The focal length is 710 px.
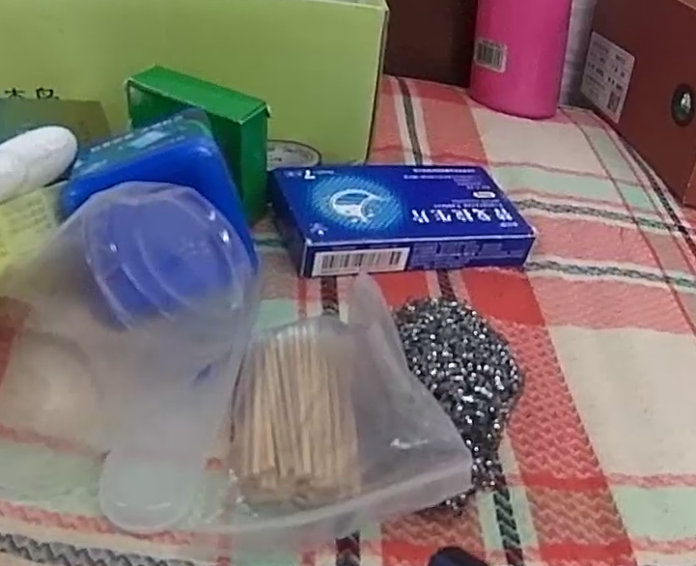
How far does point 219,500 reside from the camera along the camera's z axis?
0.197 m

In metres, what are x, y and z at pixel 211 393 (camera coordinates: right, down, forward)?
(-0.045, 0.036, 0.232)

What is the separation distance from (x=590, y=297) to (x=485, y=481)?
5.11 inches

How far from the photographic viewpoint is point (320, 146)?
358mm

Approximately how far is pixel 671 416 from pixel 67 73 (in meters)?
0.313

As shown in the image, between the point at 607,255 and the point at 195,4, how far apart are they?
0.754 feet

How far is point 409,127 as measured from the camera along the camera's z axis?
0.423 metres

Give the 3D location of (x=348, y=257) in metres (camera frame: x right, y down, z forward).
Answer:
(0.000, -0.010, 0.295)

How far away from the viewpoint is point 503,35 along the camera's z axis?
17.97 inches

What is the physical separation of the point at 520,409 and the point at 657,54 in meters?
0.297

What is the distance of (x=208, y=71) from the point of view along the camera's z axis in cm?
33.0

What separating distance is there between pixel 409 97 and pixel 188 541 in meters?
0.352

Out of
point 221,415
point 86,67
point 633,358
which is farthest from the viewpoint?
point 86,67

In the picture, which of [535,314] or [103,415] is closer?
[103,415]

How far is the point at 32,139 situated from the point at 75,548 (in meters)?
0.128

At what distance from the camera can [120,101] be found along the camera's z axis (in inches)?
13.31

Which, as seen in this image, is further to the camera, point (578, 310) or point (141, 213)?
point (578, 310)

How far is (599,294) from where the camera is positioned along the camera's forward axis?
32.1 cm

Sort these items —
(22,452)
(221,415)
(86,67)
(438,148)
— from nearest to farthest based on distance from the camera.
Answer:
1. (22,452)
2. (221,415)
3. (86,67)
4. (438,148)

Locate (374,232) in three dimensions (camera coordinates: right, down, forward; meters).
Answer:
(0.011, -0.021, 0.298)

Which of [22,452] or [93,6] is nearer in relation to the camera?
[22,452]

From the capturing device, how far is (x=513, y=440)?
0.240 meters

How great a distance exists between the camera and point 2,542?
0.557 feet
